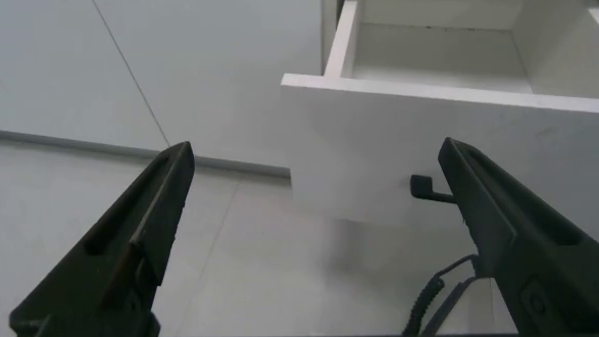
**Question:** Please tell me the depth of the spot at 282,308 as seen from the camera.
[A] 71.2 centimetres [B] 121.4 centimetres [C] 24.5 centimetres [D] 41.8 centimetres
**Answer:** A

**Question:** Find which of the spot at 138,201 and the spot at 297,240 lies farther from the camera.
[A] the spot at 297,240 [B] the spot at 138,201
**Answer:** A

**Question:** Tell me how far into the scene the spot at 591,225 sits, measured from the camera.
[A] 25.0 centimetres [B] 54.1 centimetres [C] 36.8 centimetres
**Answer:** C

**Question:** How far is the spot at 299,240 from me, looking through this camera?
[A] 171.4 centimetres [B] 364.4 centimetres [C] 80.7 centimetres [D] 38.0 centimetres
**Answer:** C

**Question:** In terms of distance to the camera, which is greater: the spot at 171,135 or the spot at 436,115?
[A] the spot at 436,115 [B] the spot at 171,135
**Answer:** B

